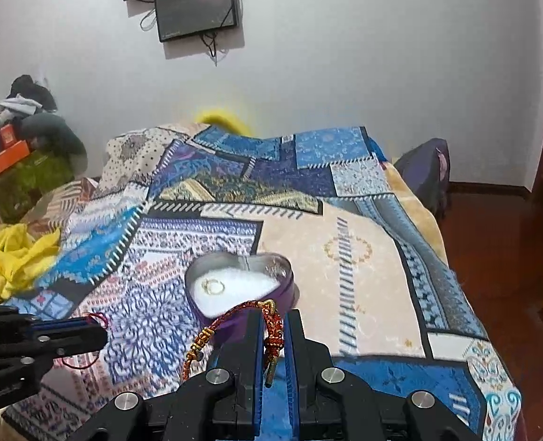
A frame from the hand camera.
what depth is the spot at column 445, row 359 at
No need to be exact.
Answer: 18 centimeters
Roughly how far is the spot at column 214, row 231 from the spot at column 84, row 218 in the actual scene? No need to be exact.
Answer: 45 centimeters
closest to cam between the spot at column 214, row 231 and the spot at column 76, row 128?
Answer: the spot at column 214, row 231
The spot at column 196, row 30 or the spot at column 98, row 338, which one's closer?
Answer: the spot at column 98, row 338
How far from the camera would you say the spot at column 138, row 65 is? No need to be exact.
Answer: 129 centimeters
Give an estimate of the distance between the spot at column 76, row 128 and the spot at column 196, row 30. No need to be exact.
Answer: 98 centimeters
How far into the scene is the spot at column 84, row 218, counting from the camera? No need to be exact.
Answer: 60 centimeters
